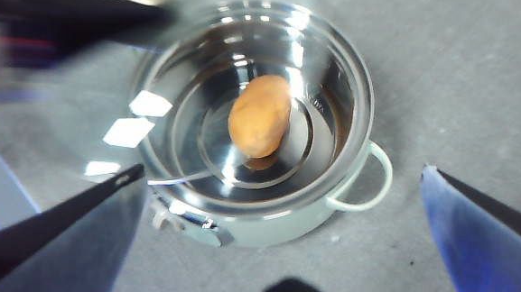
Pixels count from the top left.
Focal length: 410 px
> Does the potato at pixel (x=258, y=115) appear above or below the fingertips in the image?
above
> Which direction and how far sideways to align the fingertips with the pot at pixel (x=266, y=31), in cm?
left 2cm
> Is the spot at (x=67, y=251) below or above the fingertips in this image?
below
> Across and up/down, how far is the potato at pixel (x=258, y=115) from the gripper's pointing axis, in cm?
left 3cm and down 10cm
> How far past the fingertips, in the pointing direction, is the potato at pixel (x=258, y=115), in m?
0.27m
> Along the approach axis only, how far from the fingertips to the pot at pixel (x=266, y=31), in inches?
13in
